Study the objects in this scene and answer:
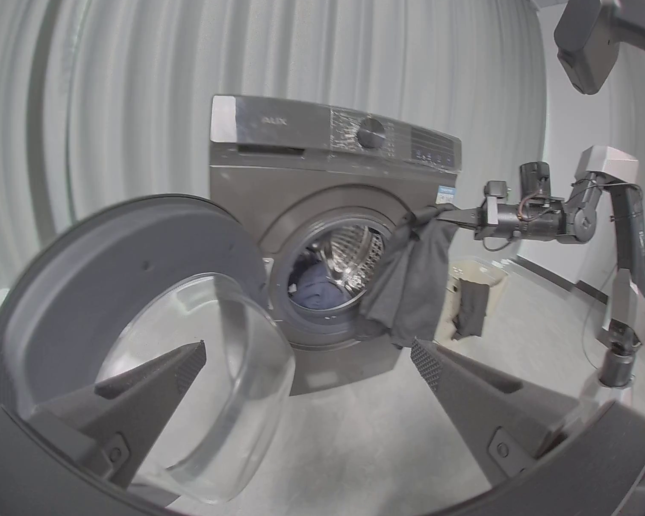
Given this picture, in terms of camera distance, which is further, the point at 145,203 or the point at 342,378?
the point at 342,378

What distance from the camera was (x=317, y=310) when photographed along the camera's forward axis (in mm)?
652

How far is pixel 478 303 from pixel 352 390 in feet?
1.895

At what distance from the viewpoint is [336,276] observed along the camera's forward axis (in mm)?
882

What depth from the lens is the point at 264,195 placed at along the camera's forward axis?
37.7 centimetres

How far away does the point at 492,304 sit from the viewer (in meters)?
0.946

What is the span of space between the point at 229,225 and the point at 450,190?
21.16 inches

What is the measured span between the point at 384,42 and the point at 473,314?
4.140ft

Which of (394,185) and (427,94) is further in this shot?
(427,94)

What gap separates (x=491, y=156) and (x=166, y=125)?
189.2 centimetres

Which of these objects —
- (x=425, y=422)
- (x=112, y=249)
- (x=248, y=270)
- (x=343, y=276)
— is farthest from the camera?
(x=343, y=276)

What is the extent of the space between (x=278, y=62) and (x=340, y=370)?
117.5 cm

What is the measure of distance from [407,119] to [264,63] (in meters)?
0.723

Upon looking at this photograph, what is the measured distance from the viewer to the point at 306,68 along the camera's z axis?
28.18 inches

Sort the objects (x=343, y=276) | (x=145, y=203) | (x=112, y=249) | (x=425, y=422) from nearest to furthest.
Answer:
1. (x=112, y=249)
2. (x=145, y=203)
3. (x=425, y=422)
4. (x=343, y=276)

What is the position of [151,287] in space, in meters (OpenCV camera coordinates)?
(-0.143, 0.029, 0.155)

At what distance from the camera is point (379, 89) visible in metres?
0.842

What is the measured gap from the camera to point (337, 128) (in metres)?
0.362

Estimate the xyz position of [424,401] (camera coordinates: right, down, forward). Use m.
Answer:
(0.366, 0.515, 0.693)

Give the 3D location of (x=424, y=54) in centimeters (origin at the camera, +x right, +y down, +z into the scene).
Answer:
(55.6, -101.7, 80.3)

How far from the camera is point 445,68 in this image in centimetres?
86.2

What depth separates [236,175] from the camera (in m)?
0.346

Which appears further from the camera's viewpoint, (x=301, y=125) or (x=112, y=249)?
(x=301, y=125)
